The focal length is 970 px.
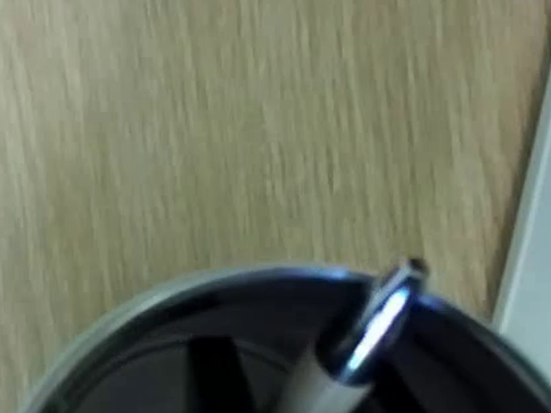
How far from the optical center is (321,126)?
9.96 inches

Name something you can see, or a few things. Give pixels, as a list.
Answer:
- pen [316, 405]

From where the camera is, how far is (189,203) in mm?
242

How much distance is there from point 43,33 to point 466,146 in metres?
0.11

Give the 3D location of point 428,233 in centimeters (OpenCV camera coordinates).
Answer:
(3.8, 0.7, 25.5)

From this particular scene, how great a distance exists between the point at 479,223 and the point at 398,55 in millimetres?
48

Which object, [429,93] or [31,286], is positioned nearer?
[31,286]

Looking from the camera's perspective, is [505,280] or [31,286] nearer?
[31,286]

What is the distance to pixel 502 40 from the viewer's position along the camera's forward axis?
268 millimetres

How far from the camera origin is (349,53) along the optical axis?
25.8cm

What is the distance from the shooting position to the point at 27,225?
0.23 m

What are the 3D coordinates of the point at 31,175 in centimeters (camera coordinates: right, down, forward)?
(-6.0, -0.8, 23.3)

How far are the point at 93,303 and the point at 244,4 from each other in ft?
0.28

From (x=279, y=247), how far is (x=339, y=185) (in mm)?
22

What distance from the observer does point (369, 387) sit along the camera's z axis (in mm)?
149

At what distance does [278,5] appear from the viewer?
0.26 meters

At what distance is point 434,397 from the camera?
0.515 ft

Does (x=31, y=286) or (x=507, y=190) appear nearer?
(x=31, y=286)
